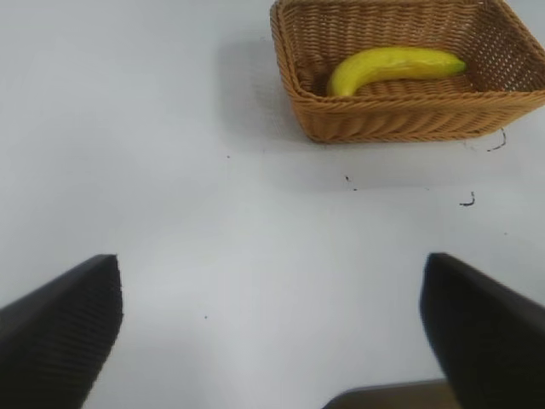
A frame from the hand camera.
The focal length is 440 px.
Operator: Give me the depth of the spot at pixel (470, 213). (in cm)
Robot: ~36.5 cm
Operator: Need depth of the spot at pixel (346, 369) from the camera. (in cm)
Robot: ~28.6 cm
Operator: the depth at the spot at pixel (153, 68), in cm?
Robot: ~44.3 cm
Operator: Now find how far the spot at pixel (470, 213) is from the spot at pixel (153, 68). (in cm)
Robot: ~32.6 cm
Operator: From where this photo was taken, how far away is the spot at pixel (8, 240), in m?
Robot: ~0.323 m
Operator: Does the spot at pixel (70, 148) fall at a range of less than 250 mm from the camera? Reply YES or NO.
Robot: NO
